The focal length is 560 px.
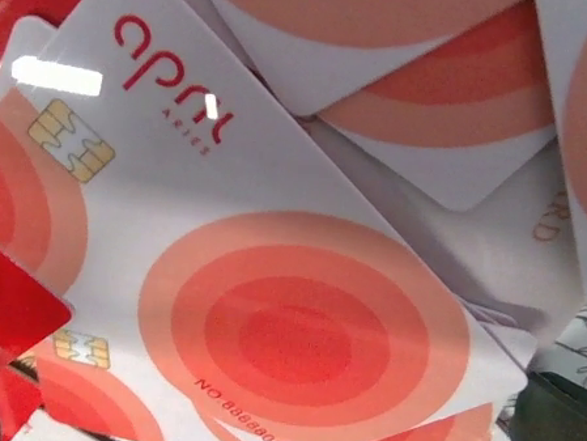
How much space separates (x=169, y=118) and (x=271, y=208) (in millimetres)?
19

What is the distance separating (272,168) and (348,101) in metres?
0.013

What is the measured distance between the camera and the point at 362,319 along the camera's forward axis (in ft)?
0.293

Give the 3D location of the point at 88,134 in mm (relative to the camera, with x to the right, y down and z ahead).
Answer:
(-29, -12, 77)

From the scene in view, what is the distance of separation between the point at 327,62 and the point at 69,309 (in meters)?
0.064

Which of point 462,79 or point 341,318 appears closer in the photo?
point 462,79

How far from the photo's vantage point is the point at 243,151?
0.247 ft

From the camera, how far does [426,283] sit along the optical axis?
8.3cm

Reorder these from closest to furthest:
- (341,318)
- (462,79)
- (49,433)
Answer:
(462,79) < (341,318) < (49,433)

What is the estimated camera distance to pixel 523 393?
9.6 centimetres

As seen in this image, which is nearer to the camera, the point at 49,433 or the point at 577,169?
the point at 577,169

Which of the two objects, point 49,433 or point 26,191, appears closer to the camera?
point 26,191

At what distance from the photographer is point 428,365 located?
0.093 m

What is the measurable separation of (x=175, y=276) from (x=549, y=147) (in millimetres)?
57

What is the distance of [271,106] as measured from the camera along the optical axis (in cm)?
7.1

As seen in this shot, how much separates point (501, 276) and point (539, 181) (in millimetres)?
17

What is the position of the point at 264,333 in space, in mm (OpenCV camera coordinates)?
(-5, 19, 94)

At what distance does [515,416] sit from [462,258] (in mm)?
35

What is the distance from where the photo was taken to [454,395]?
0.096m

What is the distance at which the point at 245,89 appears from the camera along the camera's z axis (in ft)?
0.230

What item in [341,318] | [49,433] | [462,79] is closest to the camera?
[462,79]

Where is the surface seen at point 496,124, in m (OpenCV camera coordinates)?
(0.025, -0.012, 0.071)

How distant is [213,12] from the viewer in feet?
0.220
